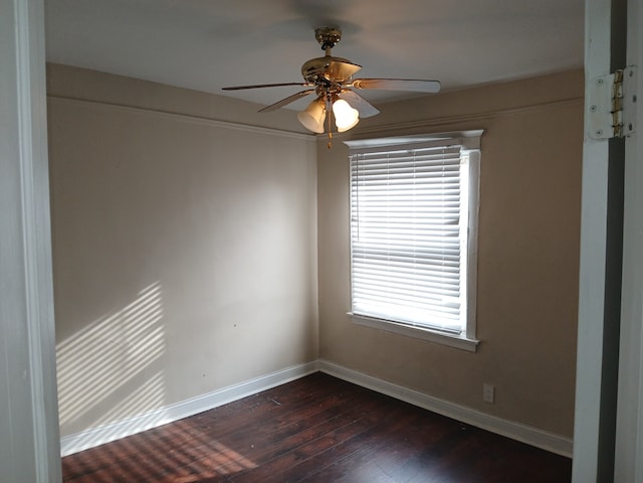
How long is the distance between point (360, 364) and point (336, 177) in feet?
5.71

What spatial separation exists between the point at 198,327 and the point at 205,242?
68 centimetres

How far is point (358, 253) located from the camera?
4137mm

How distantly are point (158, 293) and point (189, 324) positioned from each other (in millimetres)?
369

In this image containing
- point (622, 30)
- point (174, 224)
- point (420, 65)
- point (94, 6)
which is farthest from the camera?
point (174, 224)

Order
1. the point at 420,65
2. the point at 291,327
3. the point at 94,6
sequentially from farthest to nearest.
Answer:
1. the point at 291,327
2. the point at 420,65
3. the point at 94,6

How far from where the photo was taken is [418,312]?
371 cm

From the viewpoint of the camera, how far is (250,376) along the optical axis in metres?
4.00

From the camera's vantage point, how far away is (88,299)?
306 cm

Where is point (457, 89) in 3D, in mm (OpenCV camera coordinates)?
(1009, -1128, 3395)

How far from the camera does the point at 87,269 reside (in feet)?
9.99

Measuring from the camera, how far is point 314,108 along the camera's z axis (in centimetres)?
236

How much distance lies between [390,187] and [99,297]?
2349mm

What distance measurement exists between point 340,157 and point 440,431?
244cm

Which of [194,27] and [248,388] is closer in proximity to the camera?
[194,27]

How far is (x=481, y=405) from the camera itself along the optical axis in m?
3.39

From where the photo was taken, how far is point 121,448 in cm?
309

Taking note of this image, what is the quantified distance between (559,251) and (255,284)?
238cm

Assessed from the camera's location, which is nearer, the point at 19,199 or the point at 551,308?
the point at 19,199

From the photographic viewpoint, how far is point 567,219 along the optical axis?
2.92m

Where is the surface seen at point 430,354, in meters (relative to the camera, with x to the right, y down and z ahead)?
(0.87, 0.91, 3.67)

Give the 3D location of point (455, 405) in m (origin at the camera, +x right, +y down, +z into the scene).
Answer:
(1.03, 1.26, 3.53)

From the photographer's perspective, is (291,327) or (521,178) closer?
(521,178)
